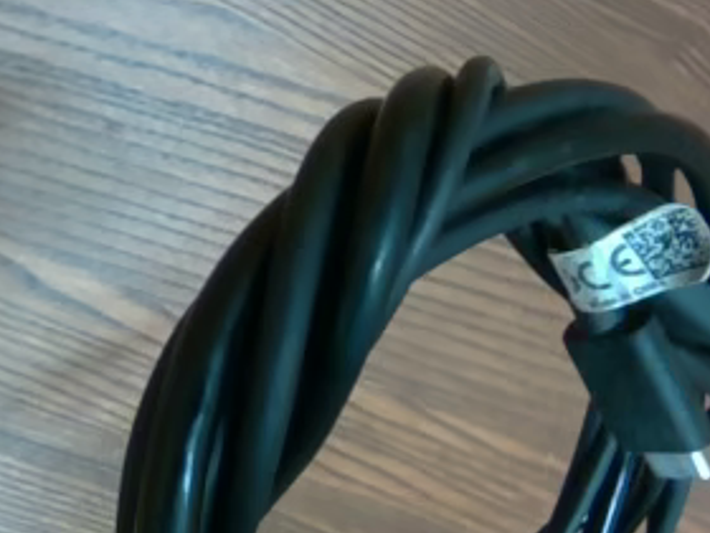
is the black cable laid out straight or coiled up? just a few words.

coiled and twisted together

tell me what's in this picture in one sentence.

a bundle of thick black cable twisted into a loop, with a white printed label and a black connector, lying on a wood-grain surface.

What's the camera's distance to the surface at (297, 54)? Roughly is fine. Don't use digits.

Thirty-five centimetres

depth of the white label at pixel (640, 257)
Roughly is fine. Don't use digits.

Eleven centimetres

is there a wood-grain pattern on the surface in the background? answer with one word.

yes

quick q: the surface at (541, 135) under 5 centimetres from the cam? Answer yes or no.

No

